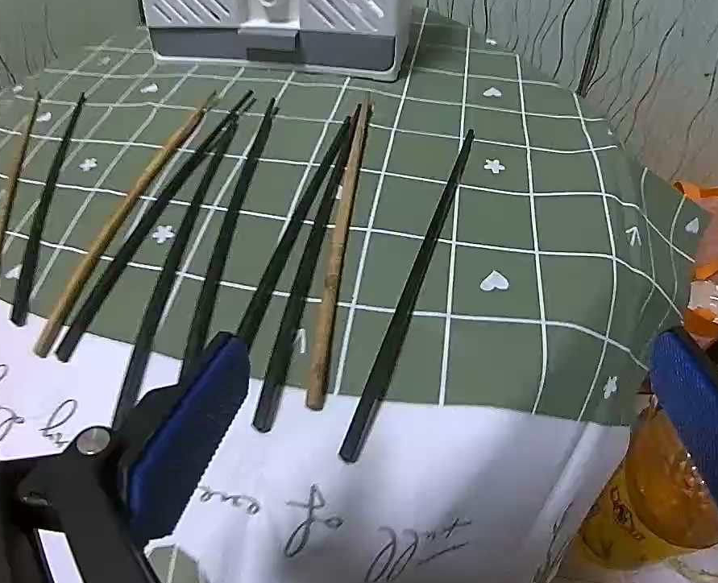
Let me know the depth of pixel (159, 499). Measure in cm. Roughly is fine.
The depth is 8 cm.

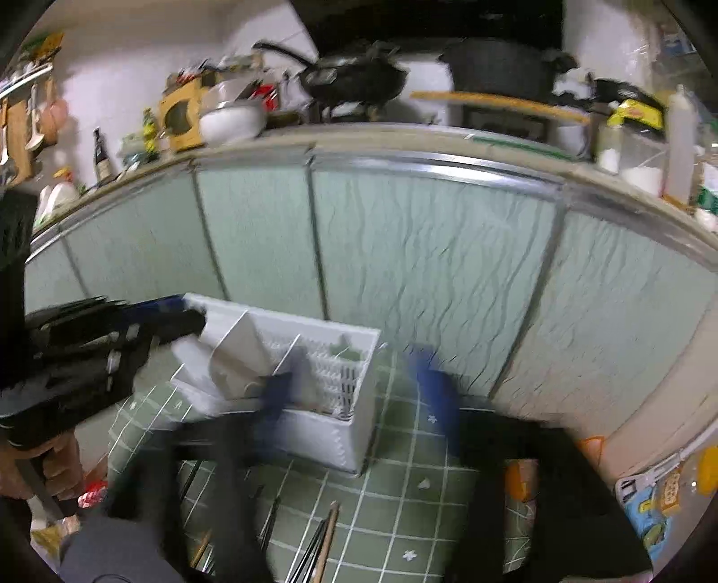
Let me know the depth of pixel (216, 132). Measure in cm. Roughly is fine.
The depth is 55 cm.

